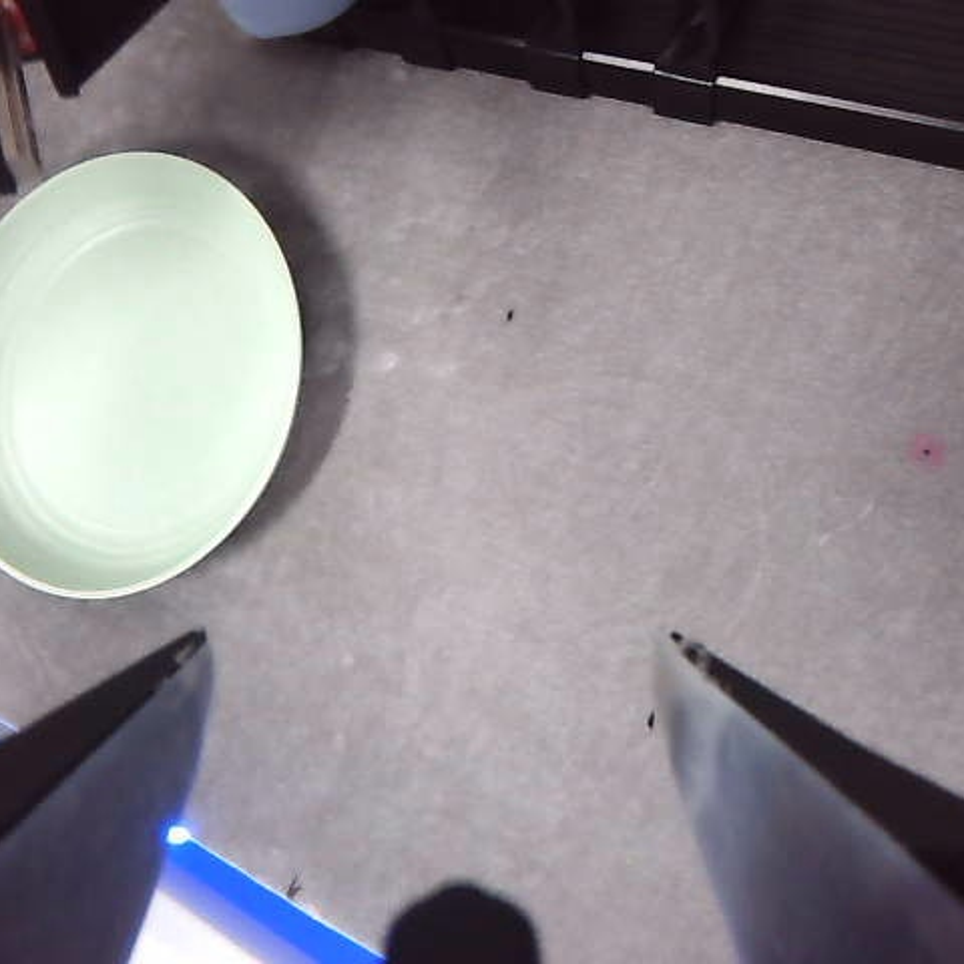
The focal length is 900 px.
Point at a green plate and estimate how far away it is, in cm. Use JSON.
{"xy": [115, 372], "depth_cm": 43.0}
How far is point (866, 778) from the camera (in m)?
0.091
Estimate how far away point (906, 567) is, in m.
0.308
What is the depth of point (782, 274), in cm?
33.2
